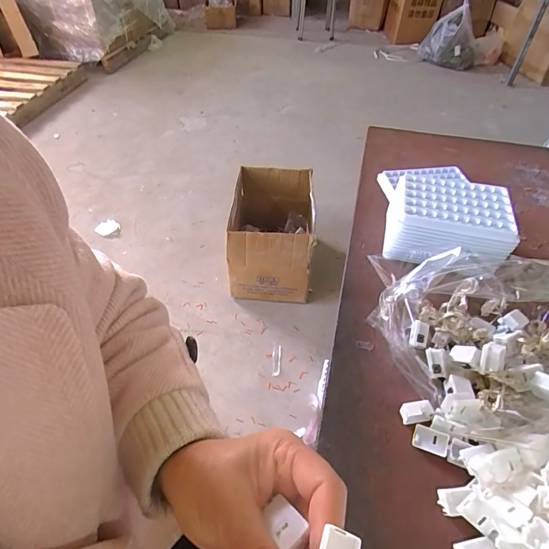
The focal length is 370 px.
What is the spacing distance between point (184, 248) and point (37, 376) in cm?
134.1

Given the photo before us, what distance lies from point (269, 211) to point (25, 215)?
132.3 centimetres

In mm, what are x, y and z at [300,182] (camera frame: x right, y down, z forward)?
(94, -333, 1336)

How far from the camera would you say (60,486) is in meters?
0.20

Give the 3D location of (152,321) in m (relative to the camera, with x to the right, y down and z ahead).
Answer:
(-0.115, 0.044, 0.344)

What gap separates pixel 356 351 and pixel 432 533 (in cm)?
15.9

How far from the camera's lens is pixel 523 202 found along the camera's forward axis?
56.3cm

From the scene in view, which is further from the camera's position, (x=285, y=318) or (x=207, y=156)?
(x=207, y=156)

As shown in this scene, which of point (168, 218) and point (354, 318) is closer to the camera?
point (354, 318)

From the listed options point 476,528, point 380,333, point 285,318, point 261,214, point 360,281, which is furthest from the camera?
point 261,214

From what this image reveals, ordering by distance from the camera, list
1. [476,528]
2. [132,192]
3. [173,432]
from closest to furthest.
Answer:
[173,432] → [476,528] → [132,192]

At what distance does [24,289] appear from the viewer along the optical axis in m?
0.21

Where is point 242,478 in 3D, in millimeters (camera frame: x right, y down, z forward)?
(-18, 116, 210)

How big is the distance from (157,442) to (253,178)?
127.0cm

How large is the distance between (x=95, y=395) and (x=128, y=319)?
112mm

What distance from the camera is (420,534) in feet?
0.95

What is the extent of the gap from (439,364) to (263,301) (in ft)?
3.22

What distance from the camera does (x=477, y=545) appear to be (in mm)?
277

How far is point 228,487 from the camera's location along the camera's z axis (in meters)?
0.21

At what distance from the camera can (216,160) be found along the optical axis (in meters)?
1.86

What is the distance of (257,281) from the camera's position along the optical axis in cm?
123.4

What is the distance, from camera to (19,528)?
184 mm

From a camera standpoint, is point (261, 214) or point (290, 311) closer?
point (290, 311)
